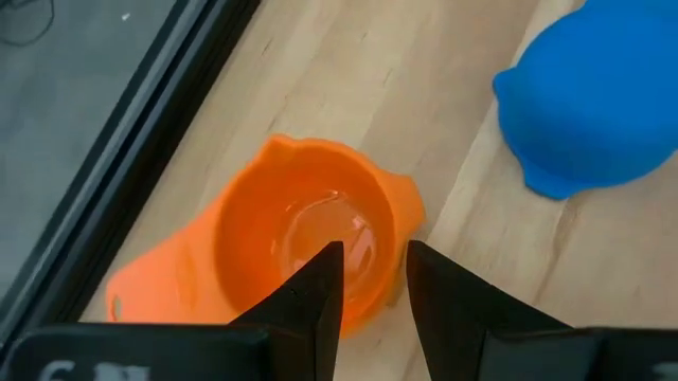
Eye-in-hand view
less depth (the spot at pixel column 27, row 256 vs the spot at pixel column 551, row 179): The spot at pixel column 551, row 179
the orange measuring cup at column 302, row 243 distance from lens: 14.8 cm
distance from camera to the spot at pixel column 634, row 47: 10.7 cm
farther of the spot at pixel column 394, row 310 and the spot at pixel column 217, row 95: The spot at pixel column 217, row 95
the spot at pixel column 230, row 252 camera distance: 13.5 cm
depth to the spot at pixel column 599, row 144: 11.2 cm
